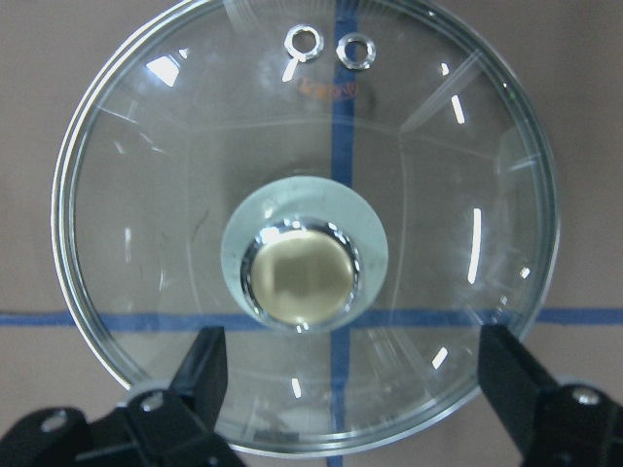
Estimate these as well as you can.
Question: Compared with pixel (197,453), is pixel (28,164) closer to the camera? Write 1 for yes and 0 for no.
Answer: 0

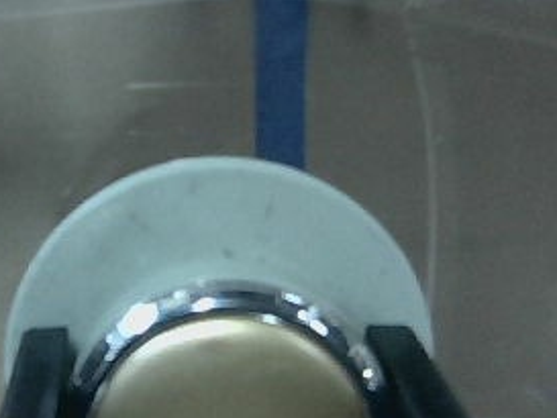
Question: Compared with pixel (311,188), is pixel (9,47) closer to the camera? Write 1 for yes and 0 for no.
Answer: 0

